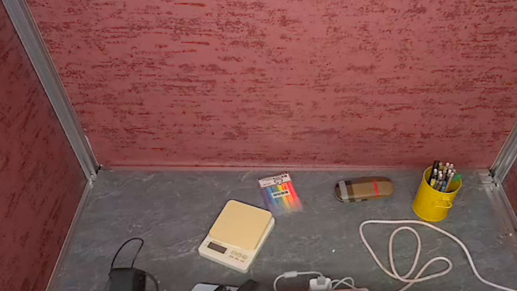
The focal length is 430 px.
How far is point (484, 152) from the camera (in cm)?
122.1
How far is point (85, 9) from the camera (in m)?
0.907
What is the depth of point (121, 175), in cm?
122.5
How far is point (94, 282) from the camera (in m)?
0.998
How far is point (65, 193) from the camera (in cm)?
112.9
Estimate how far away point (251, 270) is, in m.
1.022
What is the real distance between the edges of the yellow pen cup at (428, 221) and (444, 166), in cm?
17.9
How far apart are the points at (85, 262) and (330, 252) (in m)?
0.601
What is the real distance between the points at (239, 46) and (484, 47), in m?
0.561
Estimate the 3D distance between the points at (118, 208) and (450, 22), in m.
0.922
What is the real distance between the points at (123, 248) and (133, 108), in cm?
36.3
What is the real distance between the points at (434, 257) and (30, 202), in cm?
96.1
